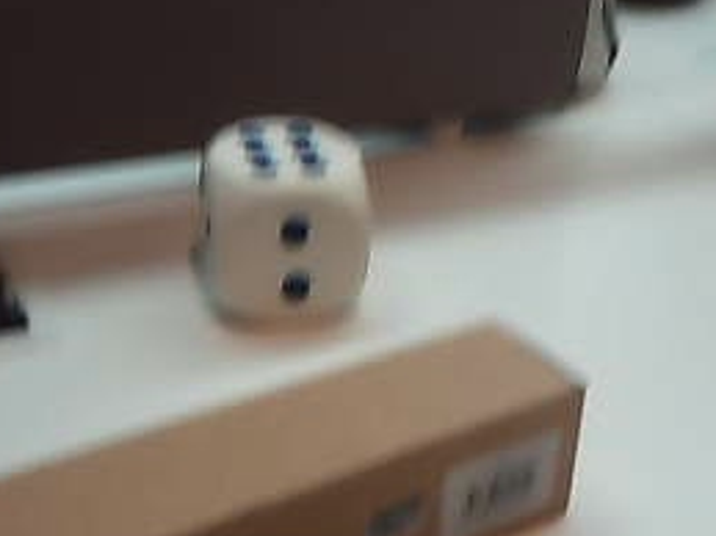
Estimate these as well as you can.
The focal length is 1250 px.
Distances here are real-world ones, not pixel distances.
The distance of the point at (x=576, y=534) from the point at (x=545, y=178) is about thirty-seven centimetres.
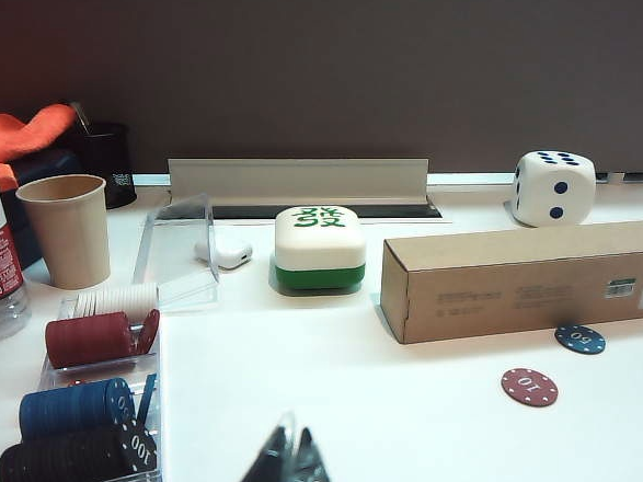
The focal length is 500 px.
The distance of the point at (x=488, y=105) from the point at (x=299, y=457) is about fifty-nine centimetres.
